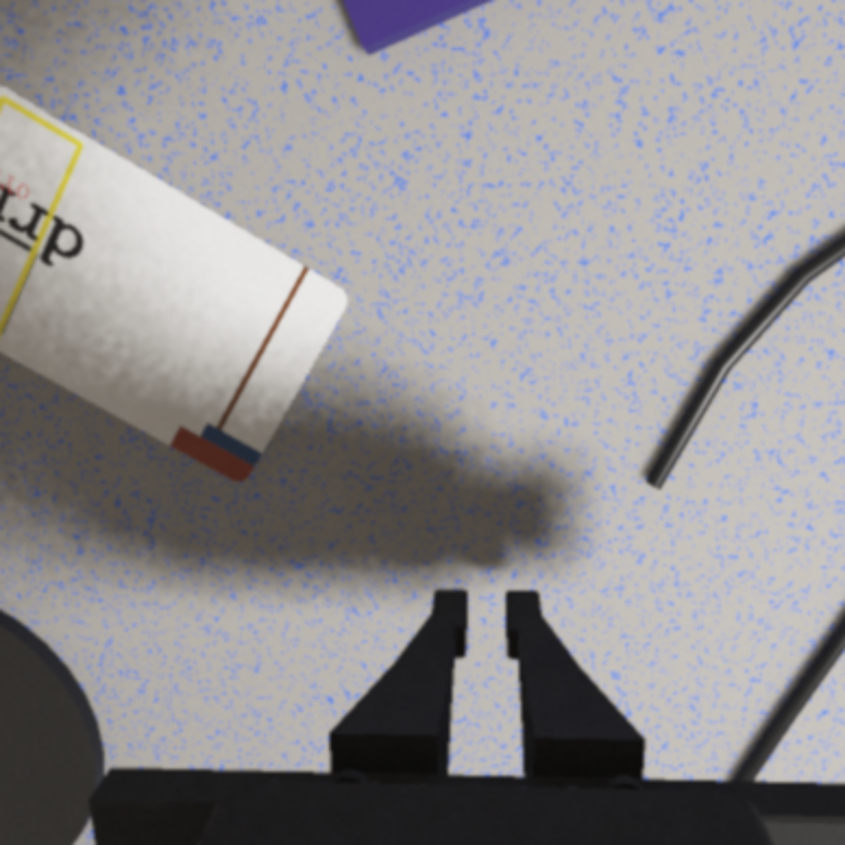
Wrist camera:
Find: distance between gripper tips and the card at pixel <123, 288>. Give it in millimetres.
107 millimetres
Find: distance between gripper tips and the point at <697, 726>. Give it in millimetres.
73 millimetres
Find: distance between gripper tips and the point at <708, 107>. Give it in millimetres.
116 millimetres
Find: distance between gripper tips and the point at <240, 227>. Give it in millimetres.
99 millimetres
